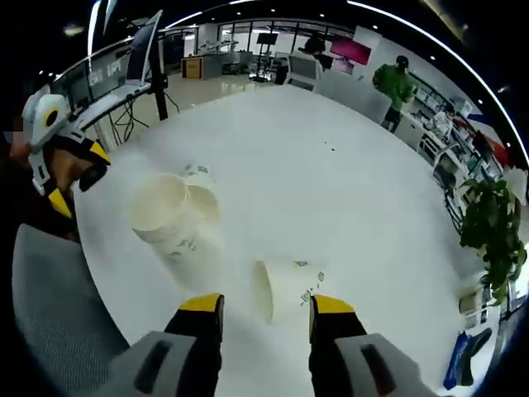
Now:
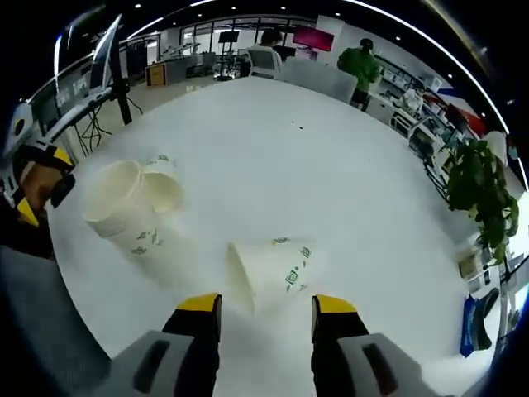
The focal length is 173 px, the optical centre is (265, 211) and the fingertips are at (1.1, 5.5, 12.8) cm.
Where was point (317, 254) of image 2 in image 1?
[329, 278]
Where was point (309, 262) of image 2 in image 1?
[322, 285]
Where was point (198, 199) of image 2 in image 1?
[232, 212]
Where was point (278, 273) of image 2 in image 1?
[295, 291]
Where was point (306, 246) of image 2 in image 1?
[322, 271]
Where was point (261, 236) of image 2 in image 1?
[285, 254]
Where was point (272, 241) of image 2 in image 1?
[294, 263]
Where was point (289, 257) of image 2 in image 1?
[307, 279]
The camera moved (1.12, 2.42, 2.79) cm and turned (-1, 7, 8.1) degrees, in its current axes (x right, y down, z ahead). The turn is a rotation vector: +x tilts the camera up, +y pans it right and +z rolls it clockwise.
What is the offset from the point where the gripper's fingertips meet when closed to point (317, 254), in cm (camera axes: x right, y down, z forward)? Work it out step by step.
In image 1: (329, 278)
Lens distortion: too large to triangulate
Depth ~ 16.4 cm
Right of the camera ~ 5.2 cm
Down from the camera ~ 4.3 cm
Offset = (right, down, depth) - fingertips = (5.2, 4.3, 16.4) - (1.1, 5.5, 12.8) = (4.1, -1.2, 3.6) cm
Between the fingers? no
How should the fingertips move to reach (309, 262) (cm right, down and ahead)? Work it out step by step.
In image 1: (322, 285)
Lens distortion: too large to triangulate
Depth ~ 15.4 cm
Right of the camera ~ 4.1 cm
Down from the camera ~ 4.8 cm
Offset = (right, down, depth) - fingertips = (4.1, 4.8, 15.4) - (1.1, 5.5, 12.8) = (3.0, -0.7, 2.6) cm
Between the fingers? no
